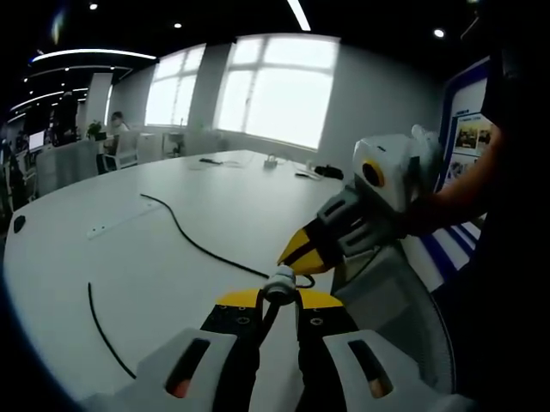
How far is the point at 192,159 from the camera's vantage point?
4.113 ft

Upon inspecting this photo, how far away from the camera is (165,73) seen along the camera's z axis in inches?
114.98

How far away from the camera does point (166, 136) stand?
280.7 centimetres

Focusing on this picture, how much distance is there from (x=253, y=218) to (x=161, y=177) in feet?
1.89

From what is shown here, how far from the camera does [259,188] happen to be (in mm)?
913

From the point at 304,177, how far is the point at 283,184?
377 millimetres

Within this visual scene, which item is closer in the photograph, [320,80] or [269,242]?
[269,242]

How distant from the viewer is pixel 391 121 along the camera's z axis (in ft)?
5.80

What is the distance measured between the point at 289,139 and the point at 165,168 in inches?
74.46

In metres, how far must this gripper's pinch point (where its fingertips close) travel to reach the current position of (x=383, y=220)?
0.12

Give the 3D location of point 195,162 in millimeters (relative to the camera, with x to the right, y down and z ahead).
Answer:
(-582, -320, 1161)

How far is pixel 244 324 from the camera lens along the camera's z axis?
70 mm

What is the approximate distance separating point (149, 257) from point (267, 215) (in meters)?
0.42

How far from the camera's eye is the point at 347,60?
67.19 inches

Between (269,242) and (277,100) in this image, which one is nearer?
(269,242)

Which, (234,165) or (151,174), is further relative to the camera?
(234,165)

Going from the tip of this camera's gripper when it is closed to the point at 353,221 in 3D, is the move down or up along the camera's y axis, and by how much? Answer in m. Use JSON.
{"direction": "up", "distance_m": 0.043}

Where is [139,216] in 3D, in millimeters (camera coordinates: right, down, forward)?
(-431, 27, 447)

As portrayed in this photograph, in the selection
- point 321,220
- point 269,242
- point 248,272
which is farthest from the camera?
point 269,242

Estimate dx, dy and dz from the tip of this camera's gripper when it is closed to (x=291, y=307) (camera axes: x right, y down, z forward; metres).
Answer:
(0.022, 0.132, 0.195)

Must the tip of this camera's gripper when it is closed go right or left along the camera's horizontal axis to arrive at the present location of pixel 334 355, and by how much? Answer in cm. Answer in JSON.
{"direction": "right", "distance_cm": 1.6}

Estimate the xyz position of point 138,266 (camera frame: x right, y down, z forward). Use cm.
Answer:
(-30.0, 12.6, 29.2)

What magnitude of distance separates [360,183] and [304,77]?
261.7cm

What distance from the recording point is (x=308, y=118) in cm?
225.2

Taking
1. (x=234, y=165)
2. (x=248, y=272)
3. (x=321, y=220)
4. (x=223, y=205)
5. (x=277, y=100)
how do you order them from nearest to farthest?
(x=321, y=220) < (x=248, y=272) < (x=223, y=205) < (x=234, y=165) < (x=277, y=100)

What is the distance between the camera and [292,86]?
2167 millimetres

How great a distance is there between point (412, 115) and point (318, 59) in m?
1.49
